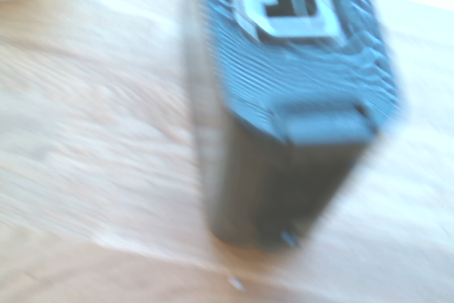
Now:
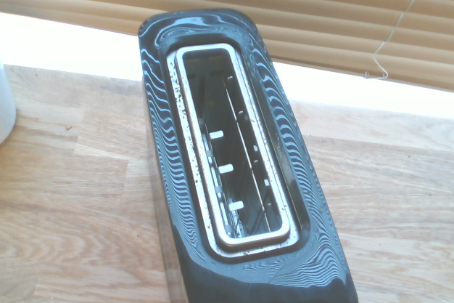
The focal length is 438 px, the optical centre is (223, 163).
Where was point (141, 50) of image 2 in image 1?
out of view
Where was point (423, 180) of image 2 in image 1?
out of view
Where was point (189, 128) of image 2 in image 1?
out of view
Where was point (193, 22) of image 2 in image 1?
out of view
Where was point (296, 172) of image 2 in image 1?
out of view
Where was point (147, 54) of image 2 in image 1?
out of view
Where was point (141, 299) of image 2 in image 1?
[167, 153]
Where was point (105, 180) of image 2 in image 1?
[137, 37]
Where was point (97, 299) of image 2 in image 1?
[123, 147]
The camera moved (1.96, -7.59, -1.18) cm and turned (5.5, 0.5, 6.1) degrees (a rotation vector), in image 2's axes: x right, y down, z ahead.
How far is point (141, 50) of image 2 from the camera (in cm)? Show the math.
In image 1: out of view, so can't triangulate
Estimated depth ≈ 27.1 cm
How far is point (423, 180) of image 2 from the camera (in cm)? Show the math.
In image 1: out of view, so can't triangulate
Estimated depth ≈ 42.1 cm
